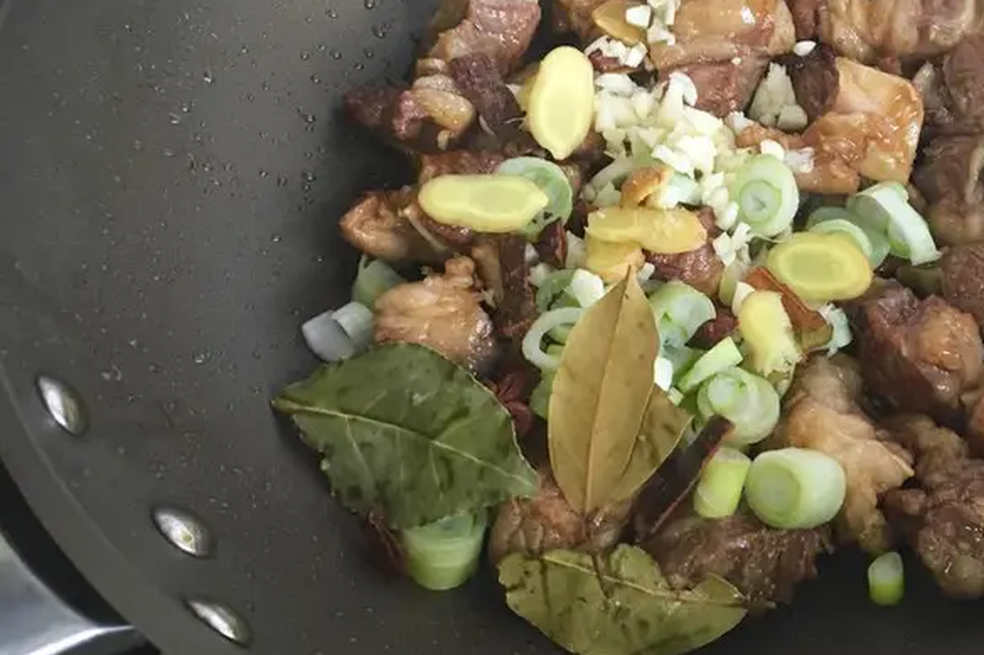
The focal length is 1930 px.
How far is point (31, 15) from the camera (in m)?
0.44
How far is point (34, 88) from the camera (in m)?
0.44
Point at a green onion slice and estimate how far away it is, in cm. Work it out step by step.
Pixel: (794, 487)
Endpoints: (743, 487), (846, 487)
Span in pixels = 846 - 743 = 103 px
Actual span ≈ 2.4 cm
Depth = focal length × actual span / span in pixels = 1930 × 2.4 / 103 = 45.0 cm
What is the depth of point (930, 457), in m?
0.47
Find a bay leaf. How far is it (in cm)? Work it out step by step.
Pixel: (408, 436)
Endpoints: (287, 389), (536, 484)
Span in pixels = √((536 - 287)² + (484 - 389)²) = 267 px
Actual span ≈ 6.1 cm
Depth = focal length × actual span / span in pixels = 1930 × 6.1 / 267 = 44.1 cm
